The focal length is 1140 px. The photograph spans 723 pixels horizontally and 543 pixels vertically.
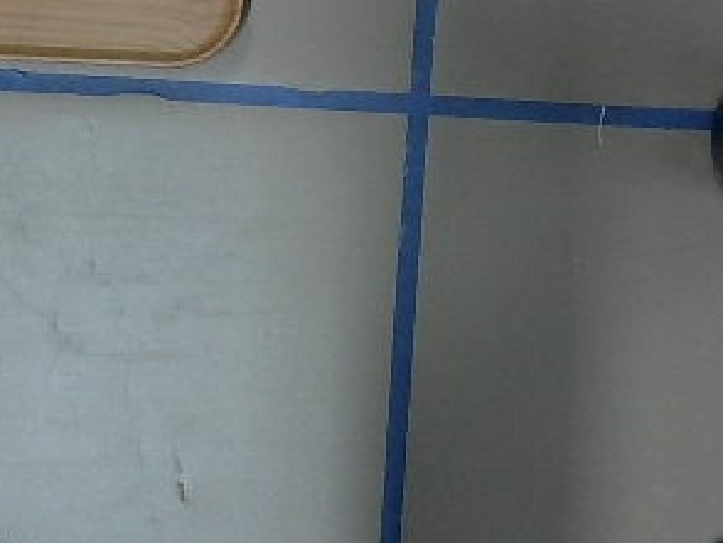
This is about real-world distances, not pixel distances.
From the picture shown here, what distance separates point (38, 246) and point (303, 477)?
170 millimetres

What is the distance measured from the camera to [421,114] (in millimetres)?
542

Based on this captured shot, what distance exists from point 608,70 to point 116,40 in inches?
9.23

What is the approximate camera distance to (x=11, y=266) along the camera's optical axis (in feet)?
1.766

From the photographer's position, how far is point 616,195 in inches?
21.85

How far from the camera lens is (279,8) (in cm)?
53.0

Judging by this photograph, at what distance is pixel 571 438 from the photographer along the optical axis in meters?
0.570

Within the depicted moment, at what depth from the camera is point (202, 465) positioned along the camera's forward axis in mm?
559

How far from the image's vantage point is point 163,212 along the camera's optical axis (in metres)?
0.540

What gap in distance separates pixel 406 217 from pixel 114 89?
153mm

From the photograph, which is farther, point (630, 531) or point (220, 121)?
point (630, 531)

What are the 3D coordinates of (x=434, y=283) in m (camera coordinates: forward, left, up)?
(0.554, -0.034, -0.005)

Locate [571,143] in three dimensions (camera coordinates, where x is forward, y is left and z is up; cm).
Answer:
(55.0, -10.0, 6.1)

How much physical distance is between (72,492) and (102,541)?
2.8 centimetres

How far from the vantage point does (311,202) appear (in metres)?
0.544

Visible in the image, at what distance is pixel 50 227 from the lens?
0.537 metres

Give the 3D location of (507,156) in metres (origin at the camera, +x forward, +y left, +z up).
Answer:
(0.548, -0.070, 0.056)

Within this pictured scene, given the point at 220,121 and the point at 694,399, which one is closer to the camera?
the point at 220,121

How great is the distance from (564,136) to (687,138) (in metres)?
0.059

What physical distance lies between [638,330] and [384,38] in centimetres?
18.6

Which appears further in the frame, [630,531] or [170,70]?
[630,531]
